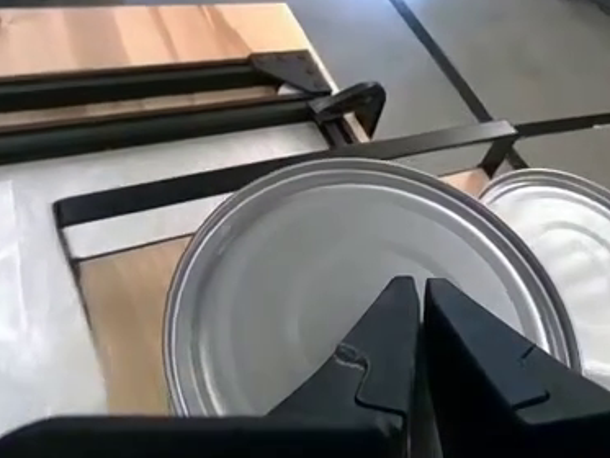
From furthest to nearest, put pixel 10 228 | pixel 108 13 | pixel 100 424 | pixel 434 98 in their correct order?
1. pixel 434 98
2. pixel 108 13
3. pixel 10 228
4. pixel 100 424

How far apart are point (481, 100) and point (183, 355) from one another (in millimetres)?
2102

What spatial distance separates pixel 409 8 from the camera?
235.2 cm

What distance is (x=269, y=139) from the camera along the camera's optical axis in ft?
1.588

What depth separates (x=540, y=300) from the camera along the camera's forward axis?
4.78 inches

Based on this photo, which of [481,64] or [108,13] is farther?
[481,64]

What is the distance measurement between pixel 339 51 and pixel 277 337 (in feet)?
6.763

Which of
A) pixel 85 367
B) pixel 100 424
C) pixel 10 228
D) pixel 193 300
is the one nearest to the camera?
pixel 100 424

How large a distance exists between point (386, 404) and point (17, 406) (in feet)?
1.058

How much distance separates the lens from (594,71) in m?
2.330

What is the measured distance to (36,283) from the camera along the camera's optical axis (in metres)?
0.370

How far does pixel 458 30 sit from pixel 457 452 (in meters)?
2.507

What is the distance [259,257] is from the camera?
0.397ft

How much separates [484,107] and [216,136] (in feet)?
5.732

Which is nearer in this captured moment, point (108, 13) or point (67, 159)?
point (67, 159)

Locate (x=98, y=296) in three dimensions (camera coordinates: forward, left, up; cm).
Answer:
(37.0, 13.3, -4.4)

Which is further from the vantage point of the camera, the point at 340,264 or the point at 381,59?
the point at 381,59

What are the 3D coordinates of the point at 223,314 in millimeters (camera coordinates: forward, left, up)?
(117, 17, -18)

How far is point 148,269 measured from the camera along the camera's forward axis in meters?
0.388

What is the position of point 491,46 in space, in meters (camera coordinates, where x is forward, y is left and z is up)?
(2.287, -0.838, 0.821)

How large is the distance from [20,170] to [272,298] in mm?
368

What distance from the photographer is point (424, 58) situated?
2.122 m

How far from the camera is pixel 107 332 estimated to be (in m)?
0.356
